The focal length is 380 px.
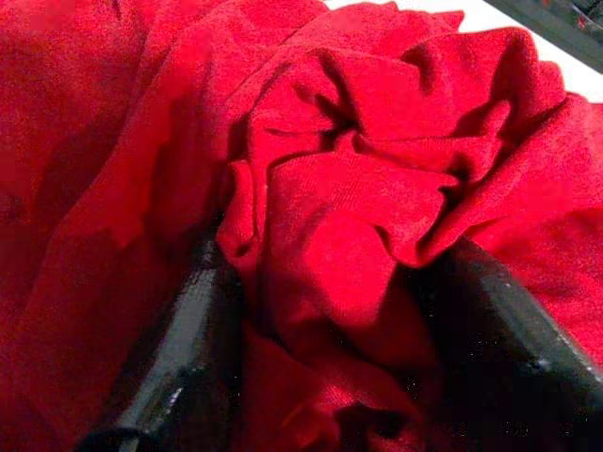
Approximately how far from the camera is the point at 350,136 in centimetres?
7.7

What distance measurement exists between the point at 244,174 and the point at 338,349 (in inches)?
1.47

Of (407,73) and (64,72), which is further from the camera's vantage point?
(64,72)

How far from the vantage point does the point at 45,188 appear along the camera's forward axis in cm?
10.0

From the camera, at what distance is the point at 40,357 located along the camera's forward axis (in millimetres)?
77

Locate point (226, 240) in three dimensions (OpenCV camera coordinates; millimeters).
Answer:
(-14, 4, 74)

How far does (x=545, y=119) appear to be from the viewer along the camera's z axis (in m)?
0.08

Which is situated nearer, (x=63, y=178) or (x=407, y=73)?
(x=407, y=73)

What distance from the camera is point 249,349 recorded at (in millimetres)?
69

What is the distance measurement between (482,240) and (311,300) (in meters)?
0.04

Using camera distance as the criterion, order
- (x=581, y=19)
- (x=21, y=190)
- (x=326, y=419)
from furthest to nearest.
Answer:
1. (x=581, y=19)
2. (x=21, y=190)
3. (x=326, y=419)

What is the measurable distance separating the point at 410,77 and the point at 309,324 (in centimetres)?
5.2

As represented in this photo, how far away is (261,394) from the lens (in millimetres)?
66

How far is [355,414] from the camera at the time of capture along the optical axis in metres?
0.06

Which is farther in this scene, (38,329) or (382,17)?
(382,17)

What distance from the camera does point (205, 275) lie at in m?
0.07

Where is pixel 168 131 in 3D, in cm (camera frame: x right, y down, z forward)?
(-3.2, -2.2, 9.4)

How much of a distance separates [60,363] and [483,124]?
9.9cm

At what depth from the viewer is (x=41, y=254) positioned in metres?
0.10

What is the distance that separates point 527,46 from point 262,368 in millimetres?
80

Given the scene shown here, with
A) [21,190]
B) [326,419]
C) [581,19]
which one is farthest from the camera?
[581,19]

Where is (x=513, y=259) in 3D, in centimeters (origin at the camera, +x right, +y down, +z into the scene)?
(4.9, 0.9, 8.5)

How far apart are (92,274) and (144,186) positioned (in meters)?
0.02
